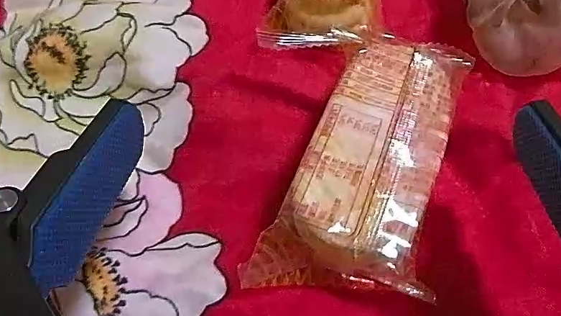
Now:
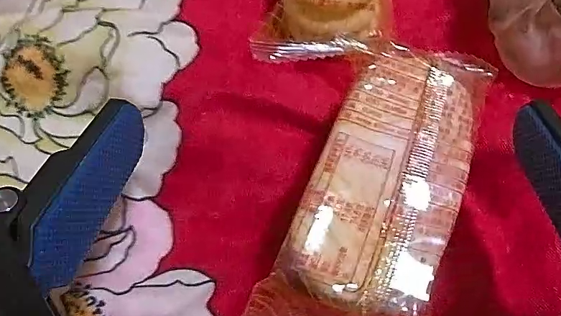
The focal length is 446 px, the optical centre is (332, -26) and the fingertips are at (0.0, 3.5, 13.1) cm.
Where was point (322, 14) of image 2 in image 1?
[319, 9]
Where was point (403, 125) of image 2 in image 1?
[389, 99]
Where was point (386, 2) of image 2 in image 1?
out of view
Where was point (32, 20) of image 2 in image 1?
[55, 11]
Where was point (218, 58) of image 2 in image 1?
[226, 46]
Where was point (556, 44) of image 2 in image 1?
[528, 38]
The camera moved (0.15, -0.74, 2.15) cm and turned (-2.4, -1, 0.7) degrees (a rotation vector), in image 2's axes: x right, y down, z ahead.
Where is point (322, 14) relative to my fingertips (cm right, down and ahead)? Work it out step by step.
Same point in image 1: (319, 9)
Lens distortion: small
Corrected for the turn = (319, 9) rotated by (2.4, 1, -0.7) degrees = (327, -10)
Parallax in y = -10 − 14 = -24 px
Pixels from centre = -10 − (-26) = 16 px
Depth = (focal length × move down − pixels from centre × move ahead) ÷ parallax = (446 × (-0.74) − 16 × 2.15) ÷ (-24) = (-330.04 − 34.4) ÷ (-24) = -364.44 ÷ (-24) = 15.2 cm
Right of the camera = (x − centre x) × depth ÷ focal length = (322 − 332) × 15.2 ÷ 446 = -0.3 cm
Down from the camera = (y − centre y) × depth ÷ focal length = (14 − (-26)) × 15.2 ÷ 446 = 1.4 cm
Offset = (right, down, depth) − fingertips = (-0.3, 1.4, 15.2) − (0.0, 3.5, 13.1) = (-0.3, -2.1, 2.1) cm
Would the fingertips close on that exact spot? no
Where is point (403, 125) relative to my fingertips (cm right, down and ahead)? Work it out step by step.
Same point in image 1: (389, 99)
Lens distortion: small
Corrected for the turn = (389, 99) rotated by (2.4, 1, -0.7) degrees = (398, 79)
Parallax in y = 79 − 125 = -46 px
Pixels from centre = 79 − (-26) = 105 px
Depth = (focal length × move down − pixels from centre × move ahead) ÷ parallax = (446 × (-0.74) − 105 × 2.15) ÷ (-46) = (-330.04 − 225.75) ÷ (-46) = -555.79 ÷ (-46) = 12.1 cm
Right of the camera ≈ 2.0 cm
Down from the camera ≈ 4.3 cm
Offset = (right, down, depth) − fingertips = (2.0, 4.3, 12.1) − (0.0, 3.5, 13.1) = (2.0, 0.8, -1.0) cm
Would the fingertips close on that exact spot? maybe
